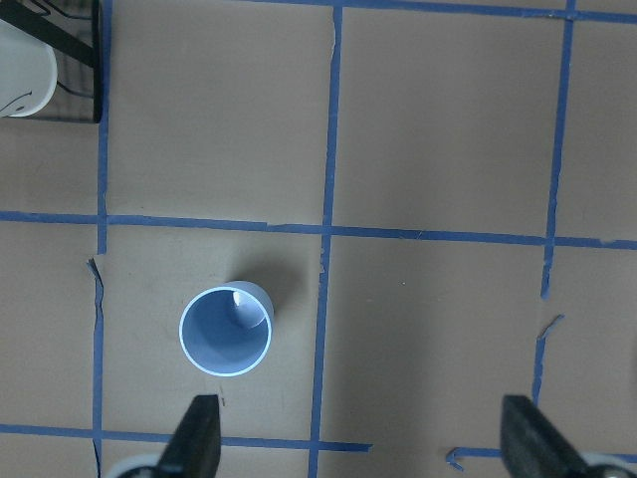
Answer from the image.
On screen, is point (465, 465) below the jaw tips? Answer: yes
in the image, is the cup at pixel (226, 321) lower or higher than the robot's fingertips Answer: higher
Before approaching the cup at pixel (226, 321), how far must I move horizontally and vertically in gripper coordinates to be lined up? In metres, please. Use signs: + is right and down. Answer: (-0.115, 0.065)
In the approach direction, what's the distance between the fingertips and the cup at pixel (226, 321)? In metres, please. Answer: 0.334
